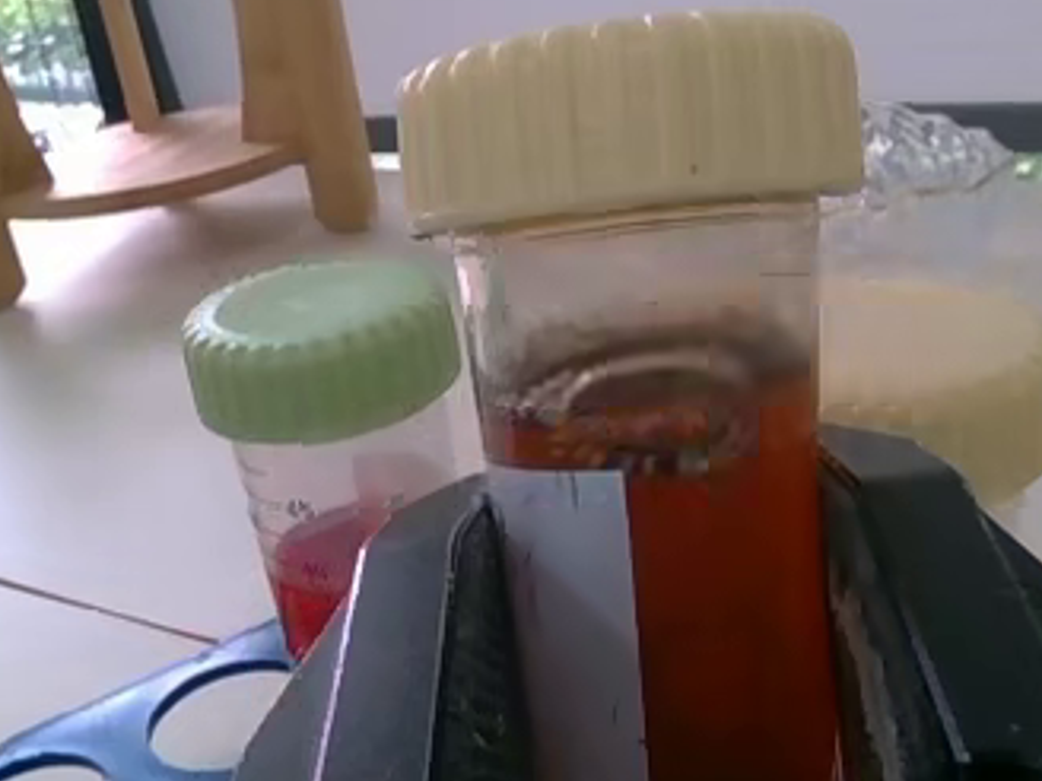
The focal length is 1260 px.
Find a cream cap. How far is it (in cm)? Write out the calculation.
Position in the image: (656, 109)
Edges: (402, 139), (857, 93)
Apparent size = sqrt((857 - 402)^2 + (139 - 93)^2) = 457 px
True size ≈ 3.0 cm
Depth = focal length * true size / apparent size = 1260 * 3.0 / 457 = 8.3 cm
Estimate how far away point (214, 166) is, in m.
0.576
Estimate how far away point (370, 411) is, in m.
0.167
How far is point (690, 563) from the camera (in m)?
0.083
